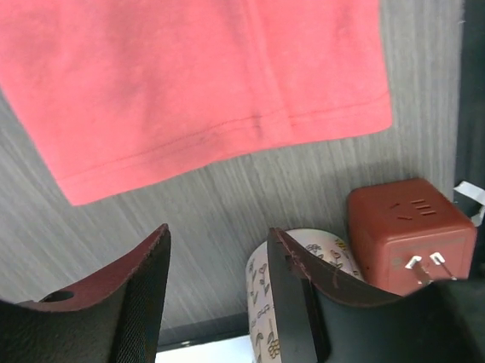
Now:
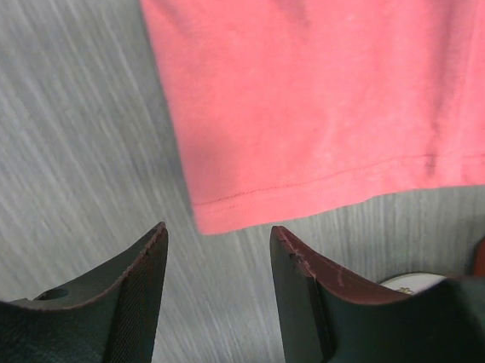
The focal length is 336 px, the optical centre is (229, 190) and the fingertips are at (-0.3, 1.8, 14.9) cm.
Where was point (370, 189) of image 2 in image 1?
[210, 153]
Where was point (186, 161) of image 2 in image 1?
[35, 142]
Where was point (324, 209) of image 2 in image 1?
[172, 175]
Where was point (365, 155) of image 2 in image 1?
[195, 122]
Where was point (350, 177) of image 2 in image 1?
[187, 144]
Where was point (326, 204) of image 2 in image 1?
[173, 170]
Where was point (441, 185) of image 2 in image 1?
[274, 144]
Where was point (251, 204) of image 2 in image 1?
[104, 175]
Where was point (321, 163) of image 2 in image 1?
[156, 132]
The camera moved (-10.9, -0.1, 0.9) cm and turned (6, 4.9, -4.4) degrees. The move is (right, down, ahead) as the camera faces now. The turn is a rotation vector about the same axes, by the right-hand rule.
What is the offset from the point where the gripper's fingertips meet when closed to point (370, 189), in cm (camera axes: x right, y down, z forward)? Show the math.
Match in image 1: (210, 153)
Lens distortion: small
With the camera's turn undone = (210, 153) rotated by (-6, -4.9, 4.4) degrees = (183, 186)
Disparity in x = 183 - 370 = -187 px
Pixels from centre = 183 - 229 = -46 px
Depth = (focal length · move right - pixels from centre · move ahead) / disparity = (336 · (-10.9) - (-46) · 0.9) / (-187) = (-3662.4 - (-41.4)) / (-187) = -3621 / (-187) = 19.4 cm
Right of the camera = (x - centre x) · depth / focal length = (370 - 229) · 19.4 / 336 = 8.1 cm
Down from the camera = (y - centre y) · depth / focal length = (189 - 190) · 19.4 / 336 = -0.1 cm
From the fingertips = (right, down, depth) - fingertips = (8.1, -0.1, 19.4) - (-0.3, 1.8, 14.9) = (8.4, -1.9, 4.5) cm
Between the fingers? no
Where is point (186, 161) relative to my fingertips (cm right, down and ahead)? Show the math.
Match in image 1: (35, 142)
Lens distortion: small
With the camera's turn undone = (35, 142) rotated by (-6, -4.9, 4.4) degrees = (0, 159)
Disparity in x = 0 - 186 = -186 px
Pixels from centre = 0 - 229 = -229 px
Depth = (focal length · move right - pixels from centre · move ahead) / disparity = (336 · (-10.9) - (-229) · 0.9) / (-186) = (-3662.4 - (-206.1)) / (-186) = -3456.3 / (-186) = 18.6 cm
Right of the camera = (x - centre x) · depth / focal length = (186 - 229) · 18.6 / 336 = -2.4 cm
Down from the camera = (y - centre y) · depth / focal length = (161 - 190) · 18.6 / 336 = -1.6 cm
From the fingertips = (right, down, depth) - fingertips = (-2.4, -1.6, 18.6) - (-0.3, 1.8, 14.9) = (-2.1, -3.4, 3.7) cm
Between the fingers? no
